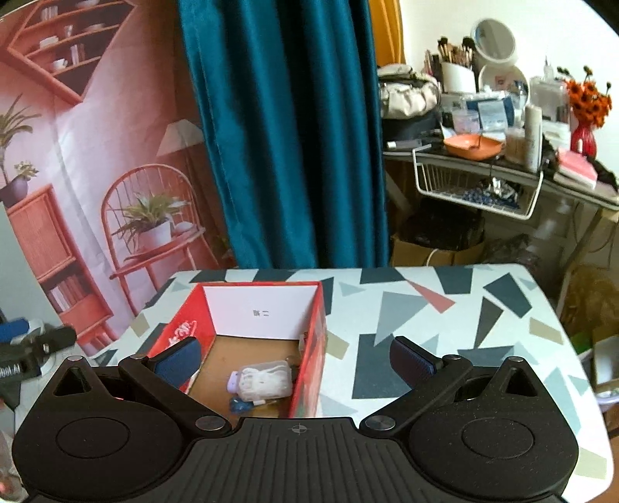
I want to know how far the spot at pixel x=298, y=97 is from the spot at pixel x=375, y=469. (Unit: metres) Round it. Estimated: 0.68m.
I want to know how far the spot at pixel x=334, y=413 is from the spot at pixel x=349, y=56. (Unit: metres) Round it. Estimated: 0.75m.
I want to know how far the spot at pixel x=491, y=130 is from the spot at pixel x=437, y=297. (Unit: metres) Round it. Estimated: 0.59m.
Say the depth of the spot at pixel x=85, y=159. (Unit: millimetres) It's roughly 802mm from the lens.
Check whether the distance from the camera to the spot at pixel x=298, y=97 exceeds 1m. Nope
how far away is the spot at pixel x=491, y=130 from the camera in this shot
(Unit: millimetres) About 677mm from the camera.
